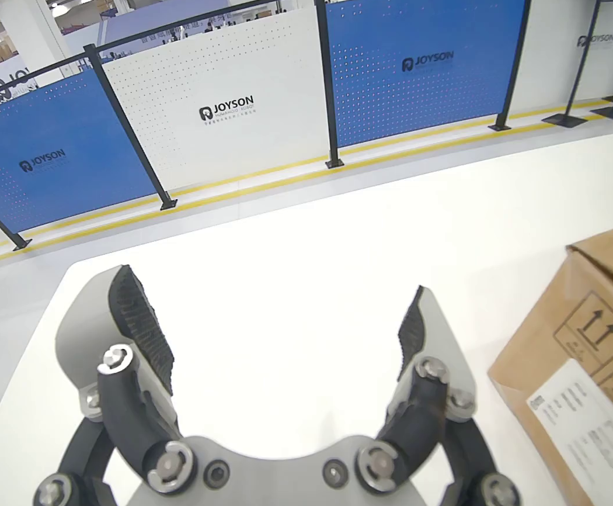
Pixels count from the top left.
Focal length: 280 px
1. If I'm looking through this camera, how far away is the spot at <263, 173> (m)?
2.47
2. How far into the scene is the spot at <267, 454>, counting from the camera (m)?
0.24
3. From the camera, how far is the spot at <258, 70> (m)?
1.97
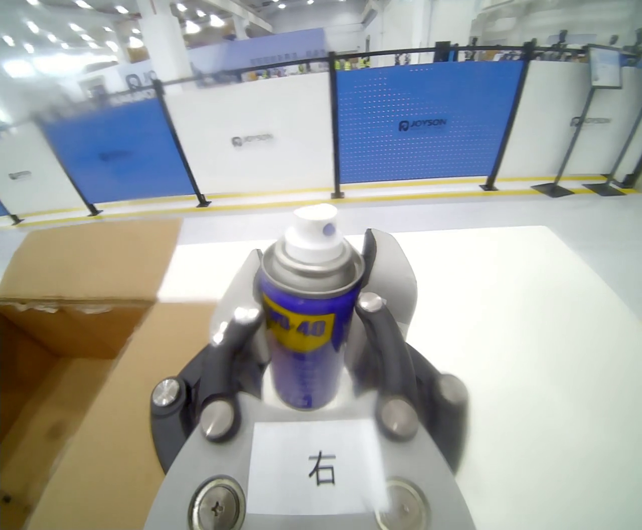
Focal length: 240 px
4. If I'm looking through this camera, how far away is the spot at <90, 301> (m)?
0.28
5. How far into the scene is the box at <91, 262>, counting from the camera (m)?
0.31
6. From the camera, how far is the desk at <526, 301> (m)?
0.40
